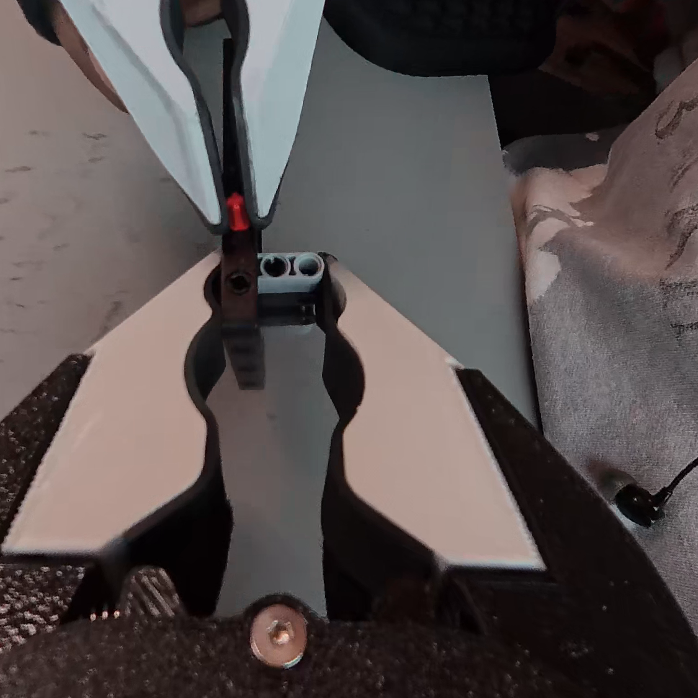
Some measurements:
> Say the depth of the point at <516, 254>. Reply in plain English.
Around 267 mm.
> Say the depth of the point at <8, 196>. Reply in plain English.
Around 147 mm.
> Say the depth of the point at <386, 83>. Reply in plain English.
Around 257 mm.
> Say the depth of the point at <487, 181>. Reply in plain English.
Around 273 mm.
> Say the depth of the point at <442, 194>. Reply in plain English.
Around 253 mm.
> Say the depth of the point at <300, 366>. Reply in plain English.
Around 186 mm.
